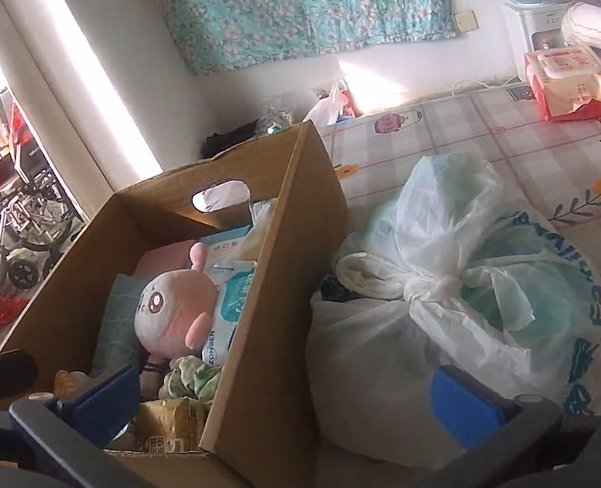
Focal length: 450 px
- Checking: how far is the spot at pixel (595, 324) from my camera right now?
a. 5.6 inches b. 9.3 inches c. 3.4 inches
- b.
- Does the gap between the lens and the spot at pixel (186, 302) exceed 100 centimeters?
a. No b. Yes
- a.
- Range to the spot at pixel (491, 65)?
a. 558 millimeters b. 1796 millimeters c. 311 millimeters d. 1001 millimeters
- b.
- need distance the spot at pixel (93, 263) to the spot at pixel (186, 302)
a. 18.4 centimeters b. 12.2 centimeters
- a.
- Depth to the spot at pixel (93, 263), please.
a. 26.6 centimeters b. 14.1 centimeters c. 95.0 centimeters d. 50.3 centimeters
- d.
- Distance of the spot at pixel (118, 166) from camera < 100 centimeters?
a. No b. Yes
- a.
